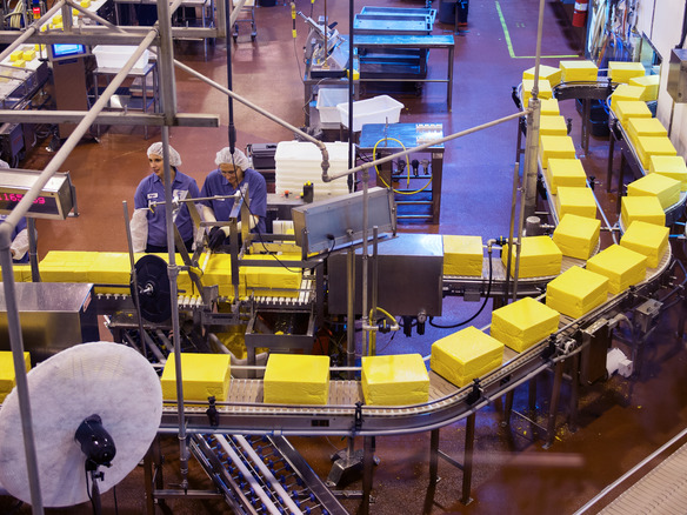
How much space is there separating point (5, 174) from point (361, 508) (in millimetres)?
3168

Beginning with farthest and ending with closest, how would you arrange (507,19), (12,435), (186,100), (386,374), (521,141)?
(507,19) → (186,100) → (521,141) → (386,374) → (12,435)

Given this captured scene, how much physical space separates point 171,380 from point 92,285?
0.96m

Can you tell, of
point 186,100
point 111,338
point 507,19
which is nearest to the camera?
point 111,338

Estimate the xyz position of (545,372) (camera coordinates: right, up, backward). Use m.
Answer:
(1.68, -0.96, -7.79)

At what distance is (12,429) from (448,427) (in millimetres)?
4468

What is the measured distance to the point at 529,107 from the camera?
19.3ft

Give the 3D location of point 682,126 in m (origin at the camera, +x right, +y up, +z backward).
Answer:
(3.81, 1.47, -10.42)

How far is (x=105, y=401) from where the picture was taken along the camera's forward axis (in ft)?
11.1

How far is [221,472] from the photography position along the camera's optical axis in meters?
6.33

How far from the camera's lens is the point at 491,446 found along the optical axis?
274 inches

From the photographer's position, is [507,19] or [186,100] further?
[507,19]

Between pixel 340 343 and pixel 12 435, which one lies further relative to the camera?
pixel 340 343

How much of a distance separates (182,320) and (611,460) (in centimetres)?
330

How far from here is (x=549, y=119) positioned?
9.83m

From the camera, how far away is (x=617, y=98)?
35.3 ft

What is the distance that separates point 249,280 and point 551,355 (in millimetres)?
2232

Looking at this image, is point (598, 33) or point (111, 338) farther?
point (598, 33)

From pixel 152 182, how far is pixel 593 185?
477 centimetres

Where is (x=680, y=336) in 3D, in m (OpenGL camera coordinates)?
(2.98, -0.70, -8.22)

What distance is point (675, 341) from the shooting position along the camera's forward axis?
8172 mm

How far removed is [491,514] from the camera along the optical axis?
20.8 feet

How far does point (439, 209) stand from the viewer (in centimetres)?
1043
